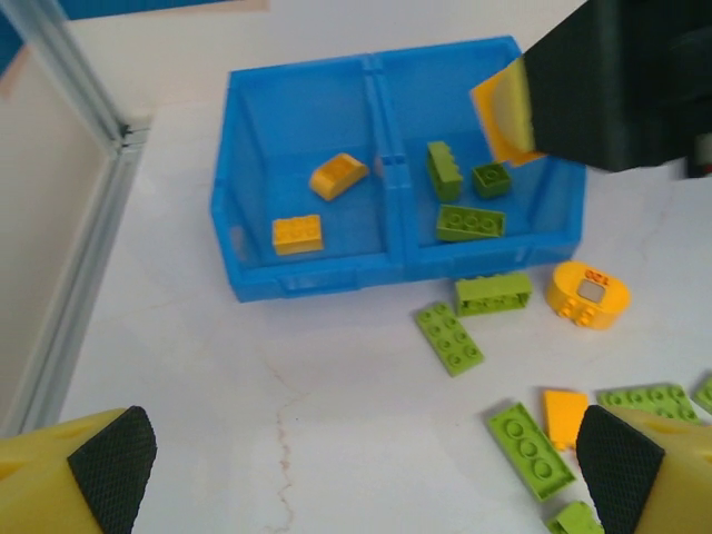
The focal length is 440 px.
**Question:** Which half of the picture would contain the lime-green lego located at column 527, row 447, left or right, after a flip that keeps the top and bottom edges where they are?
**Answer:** left

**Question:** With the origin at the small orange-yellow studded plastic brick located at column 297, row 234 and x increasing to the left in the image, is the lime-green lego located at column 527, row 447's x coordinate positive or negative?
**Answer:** negative

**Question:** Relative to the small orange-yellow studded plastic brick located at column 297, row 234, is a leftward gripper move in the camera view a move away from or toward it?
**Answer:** toward

